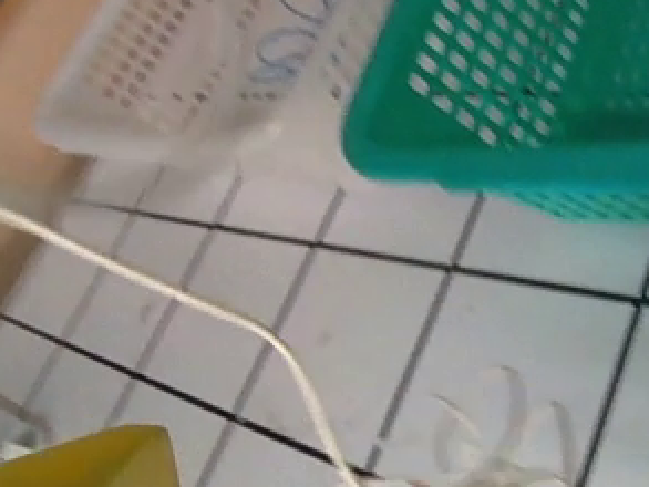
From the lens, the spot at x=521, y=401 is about 0.357 m away.
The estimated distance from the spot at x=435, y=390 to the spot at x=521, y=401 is 0.045 m.
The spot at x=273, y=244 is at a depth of 0.515 m.
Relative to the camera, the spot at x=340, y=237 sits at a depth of 0.479 m.
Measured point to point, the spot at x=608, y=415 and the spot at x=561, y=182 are 0.115 m apart.
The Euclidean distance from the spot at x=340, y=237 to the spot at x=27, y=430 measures 0.240 m.
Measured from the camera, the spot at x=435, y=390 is 0.389 m away.
